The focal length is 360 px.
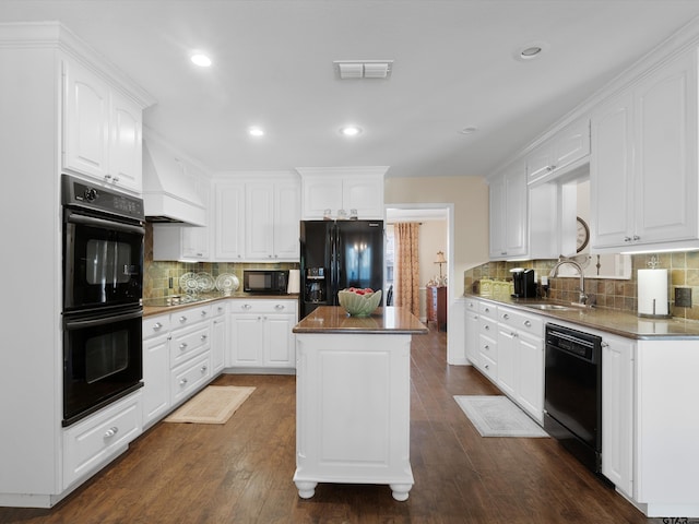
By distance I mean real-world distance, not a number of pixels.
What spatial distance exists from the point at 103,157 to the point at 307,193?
247cm

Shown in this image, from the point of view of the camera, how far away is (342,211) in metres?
4.38

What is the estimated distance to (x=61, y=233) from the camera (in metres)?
1.89

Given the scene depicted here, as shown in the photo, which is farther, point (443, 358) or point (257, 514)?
point (443, 358)

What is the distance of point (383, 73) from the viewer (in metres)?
2.22

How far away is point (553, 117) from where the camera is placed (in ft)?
9.61

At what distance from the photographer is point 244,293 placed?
4.79 metres

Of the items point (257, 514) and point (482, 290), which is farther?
point (482, 290)

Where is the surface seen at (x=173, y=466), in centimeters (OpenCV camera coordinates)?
(-112, 130, 232)

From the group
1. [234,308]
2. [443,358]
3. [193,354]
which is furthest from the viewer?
[443,358]

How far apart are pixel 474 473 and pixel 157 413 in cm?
239

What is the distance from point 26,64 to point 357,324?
2.21 m

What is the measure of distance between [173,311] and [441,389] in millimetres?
2719

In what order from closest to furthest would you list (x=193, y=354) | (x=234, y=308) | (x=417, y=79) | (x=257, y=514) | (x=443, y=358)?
(x=257, y=514)
(x=417, y=79)
(x=193, y=354)
(x=234, y=308)
(x=443, y=358)

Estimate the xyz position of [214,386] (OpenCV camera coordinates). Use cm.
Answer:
(-144, 133, 388)

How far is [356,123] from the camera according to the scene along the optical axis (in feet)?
9.96

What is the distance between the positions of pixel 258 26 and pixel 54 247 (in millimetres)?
1531

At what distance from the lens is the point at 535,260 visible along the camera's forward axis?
425cm

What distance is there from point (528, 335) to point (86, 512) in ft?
10.3

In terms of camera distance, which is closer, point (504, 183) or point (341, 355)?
point (341, 355)

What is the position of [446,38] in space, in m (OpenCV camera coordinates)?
(0.51, -1.18, 1.93)

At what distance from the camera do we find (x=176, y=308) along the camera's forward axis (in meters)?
3.12

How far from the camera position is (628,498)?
1955 millimetres
